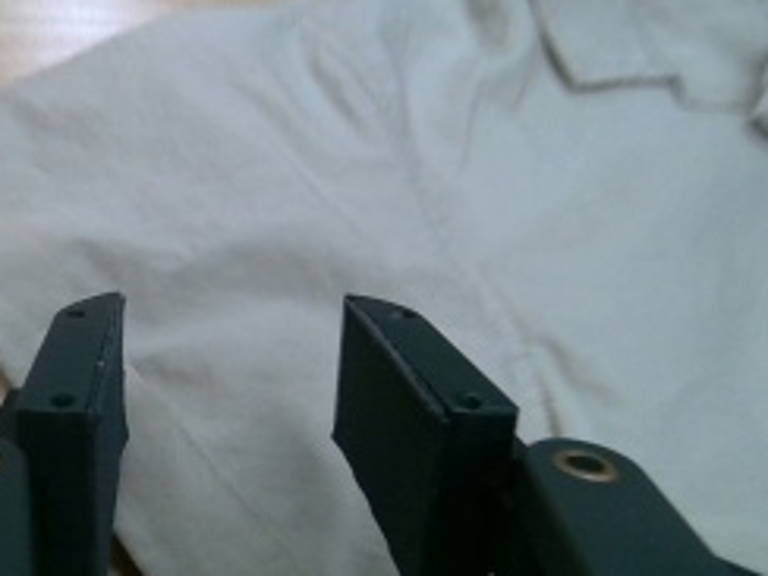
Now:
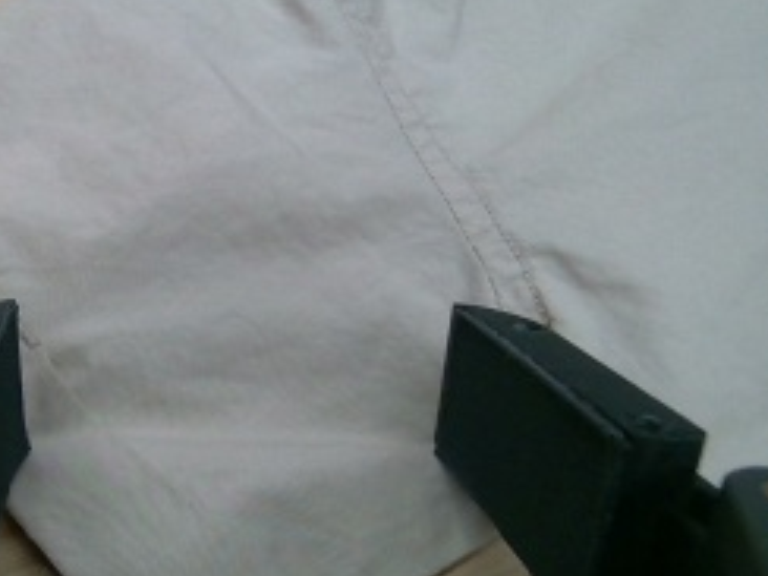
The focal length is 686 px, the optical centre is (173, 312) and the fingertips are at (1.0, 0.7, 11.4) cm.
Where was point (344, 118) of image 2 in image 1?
[385, 204]
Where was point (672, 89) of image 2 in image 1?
[637, 230]
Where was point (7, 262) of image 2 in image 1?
[93, 283]
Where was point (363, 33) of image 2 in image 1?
[398, 142]
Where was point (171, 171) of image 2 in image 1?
[240, 223]
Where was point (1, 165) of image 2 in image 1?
[86, 197]
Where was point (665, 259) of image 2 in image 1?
[627, 372]
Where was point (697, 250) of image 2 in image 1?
[649, 369]
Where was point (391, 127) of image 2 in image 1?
[422, 219]
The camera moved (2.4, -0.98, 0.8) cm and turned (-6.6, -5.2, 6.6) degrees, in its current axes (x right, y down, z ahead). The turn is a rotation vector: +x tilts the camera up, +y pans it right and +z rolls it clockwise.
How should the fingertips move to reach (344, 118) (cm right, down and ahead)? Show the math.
In image 1: (385, 204)
Lens distortion: small
Corrected for the turn = (385, 204) rotated by (6.6, 5.2, -6.6) degrees = (443, 87)
Shift in x = 443 - 344 = 99 px
Pixels from centre = 443 - 173 = 270 px
Depth = (focal length * move right - pixels from centre * move ahead) / shift = (686 * 2.4 - 270 * 0.8) / 99 = (1646.4 - 216) / 99 = 1430.4 / 99 = 14.4 cm
Right of the camera = (x - centre x) * depth / focal length = (344 - 173) * 14.4 / 686 = 3.6 cm
Down from the camera = (y - centre y) * depth / focal length = (118 - 312) * 14.4 / 686 = -4.1 cm
From the fingertips = (right, down, depth) - fingertips = (3.6, -4.1, 14.4) - (1.0, 0.7, 11.4) = (2.6, -4.8, 3.0) cm
Would closing now pinch that exact spot? no
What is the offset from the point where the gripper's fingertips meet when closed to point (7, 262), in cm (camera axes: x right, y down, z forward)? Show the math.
In image 1: (93, 283)
Lens distortion: small
Corrected for the turn = (93, 283) rotated by (6.6, 5.2, -6.6) degrees = (148, 210)
Shift in x = 148 - 7 = 141 px
Pixels from centre = 148 - 173 = -25 px
Depth = (focal length * move right - pixels from centre * move ahead) / shift = (686 * 2.4 - (-25) * 0.8) / 141 = (1646.4 - (-20)) / 141 = 1666.4 / 141 = 11.8 cm
Right of the camera = (x - centre x) * depth / focal length = (7 - 173) * 11.8 / 686 = -2.9 cm
Down from the camera = (y - centre y) * depth / focal length = (262 - 312) * 11.8 / 686 = -0.9 cm
From the fingertips = (right, down, depth) - fingertips = (-2.9, -0.9, 11.8) - (1.0, 0.7, 11.4) = (-3.9, -1.6, 0.4) cm
Would closing now pinch that exact spot? maybe
